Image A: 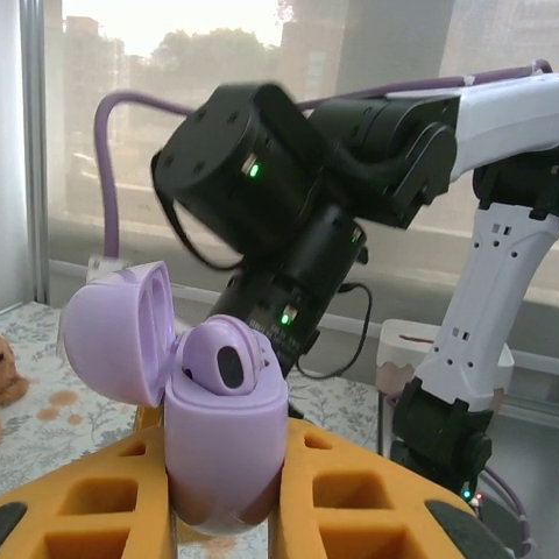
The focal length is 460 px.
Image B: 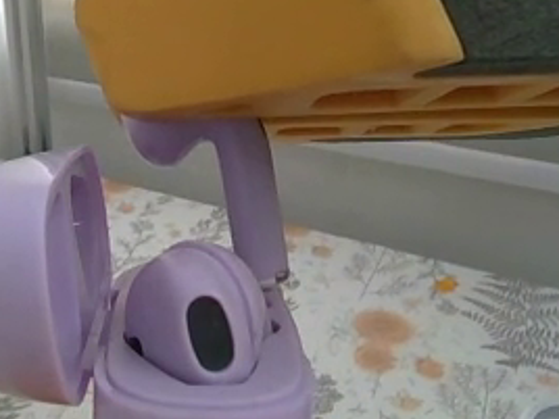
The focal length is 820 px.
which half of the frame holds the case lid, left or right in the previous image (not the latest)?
left
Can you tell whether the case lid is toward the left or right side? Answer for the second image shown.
left
